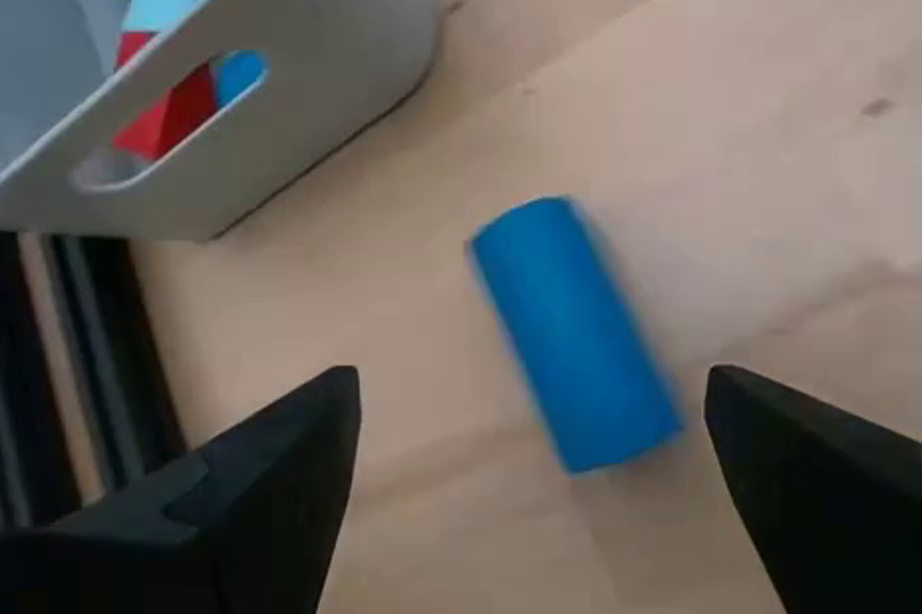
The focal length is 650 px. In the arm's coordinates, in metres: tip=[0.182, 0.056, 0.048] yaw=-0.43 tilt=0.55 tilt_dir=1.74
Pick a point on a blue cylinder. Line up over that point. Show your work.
Blue cylinder: at (597, 382)
Where the gripper would land: (573, 386)
Offset right in the image ~ 0.005 m
Offset up in the image ~ 0.001 m
Image right, in the arm's axes = (cos(yaw), sin(yaw)) = (cos(-0.43), sin(-0.43)) = (0.909, -0.417)
Image up, in the arm's axes = (-sin(yaw), cos(yaw)) = (0.417, 0.909)
Move = offset right * image right + offset up * image up = 0.005 * (0.909, -0.417) + 0.001 * (0.417, 0.909) = (0.005, -0.001) m
New position = tip + move = (0.182, 0.056) + (0.005, -0.001) = (0.187, 0.055) m
Distance to move = sqrt(0.005**2 + (-0.001)**2) = 0.005 m
Lined up already (within 0.02 m)? 0.005 < 0.02, so yes
